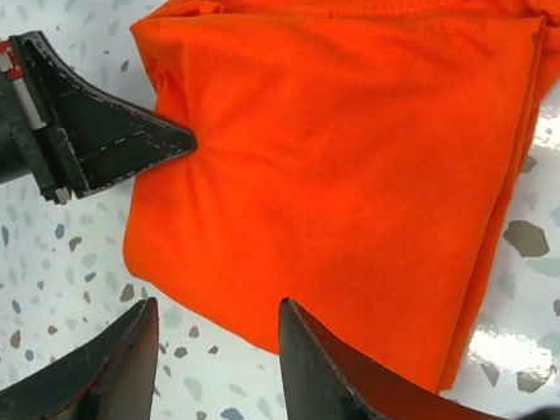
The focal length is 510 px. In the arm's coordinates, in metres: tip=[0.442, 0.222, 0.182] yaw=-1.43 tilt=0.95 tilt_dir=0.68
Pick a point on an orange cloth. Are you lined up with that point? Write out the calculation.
Orange cloth: pixel (360, 106)
Going straight down, the gripper lands at: (382, 258)
Offset right in the picture ~ -0.013 m
Offset up in the picture ~ 0.081 m
Picture right, in the arm's axes = (cos(yaw), sin(yaw)) = (cos(-1.43), sin(-1.43)) = (0.140, -0.990)
Picture up, in the arm's axes = (-sin(yaw), cos(yaw)) = (0.990, 0.140)
Move = offset right * picture right + offset up * picture up = -0.013 * (0.140, -0.990) + 0.081 * (0.990, 0.140) = (0.078, 0.024) m
Goal = tip + move = (0.442, 0.222) + (0.078, 0.024) = (0.520, 0.246) m
Length of the move = sqrt(0.078**2 + 0.024**2) = 0.082 m
Lined up (within 0.02 m)? 0.082 >= 0.02, so no
